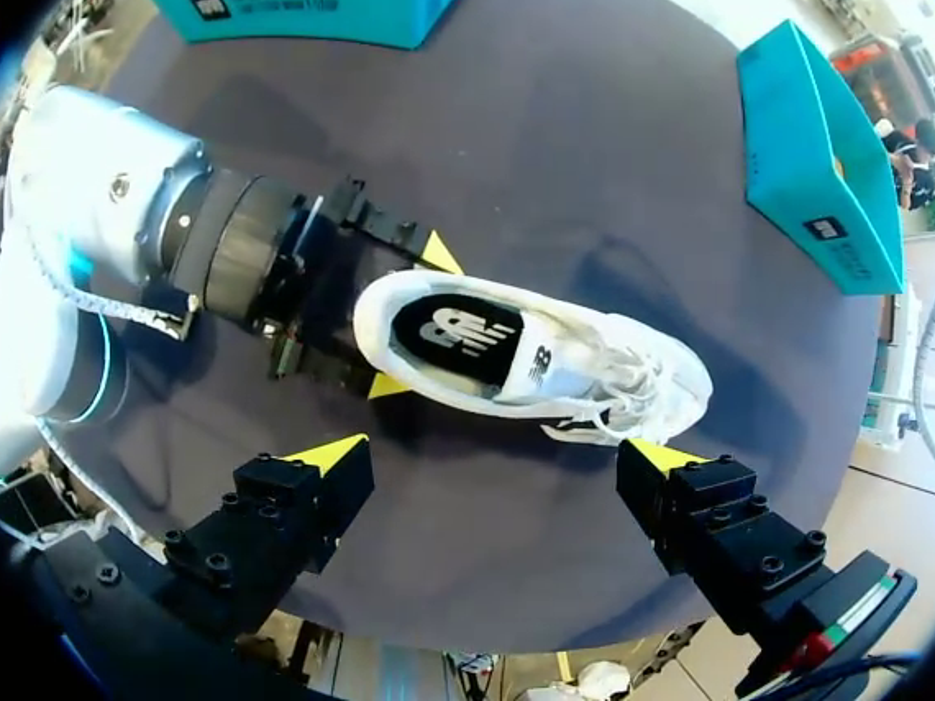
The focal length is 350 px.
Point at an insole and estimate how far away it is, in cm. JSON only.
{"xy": [465, 335], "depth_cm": 23.4}
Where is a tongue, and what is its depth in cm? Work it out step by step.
Location: (551, 365)
Endpoints: (540, 400), (564, 330)
Size in pixels = √((564 − 540)² + (400 − 330)²) = 74 px
True size ≈ 4.1 cm
Distance from the camera = focal length × true size / size in pixels = 350 × 4.1 / 74 = 19.4 cm
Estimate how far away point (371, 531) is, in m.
0.261
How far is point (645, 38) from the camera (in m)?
0.304
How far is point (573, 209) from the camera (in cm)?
28.8
